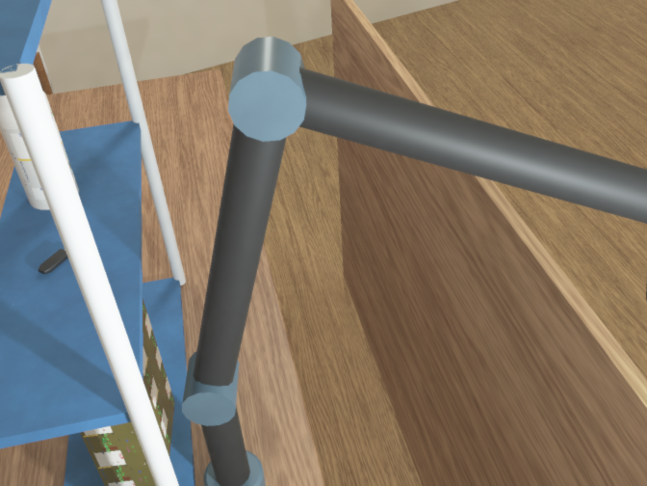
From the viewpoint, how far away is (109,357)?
1.631 feet

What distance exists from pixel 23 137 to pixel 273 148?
0.187 metres

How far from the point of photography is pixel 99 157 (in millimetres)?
869

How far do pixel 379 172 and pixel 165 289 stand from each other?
668mm

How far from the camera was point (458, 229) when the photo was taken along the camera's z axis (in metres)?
1.122

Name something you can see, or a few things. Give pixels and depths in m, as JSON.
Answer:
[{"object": "plug", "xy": [53, 261], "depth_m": 0.697}]

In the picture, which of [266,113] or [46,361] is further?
[46,361]

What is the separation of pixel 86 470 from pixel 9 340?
0.305 meters

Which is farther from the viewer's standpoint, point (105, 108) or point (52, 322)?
point (105, 108)

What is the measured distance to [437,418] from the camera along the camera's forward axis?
58.10 inches

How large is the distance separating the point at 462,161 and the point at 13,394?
16.63 inches

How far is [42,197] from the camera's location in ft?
2.532

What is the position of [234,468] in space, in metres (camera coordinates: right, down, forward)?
(-0.103, 0.261, 0.775)

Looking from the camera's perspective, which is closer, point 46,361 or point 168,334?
point 46,361

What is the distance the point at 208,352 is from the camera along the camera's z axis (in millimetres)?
650

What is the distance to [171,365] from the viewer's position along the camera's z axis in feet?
3.212

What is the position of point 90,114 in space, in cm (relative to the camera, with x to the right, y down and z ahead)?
(-57.5, -31.8, 164.7)

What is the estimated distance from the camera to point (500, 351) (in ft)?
3.406
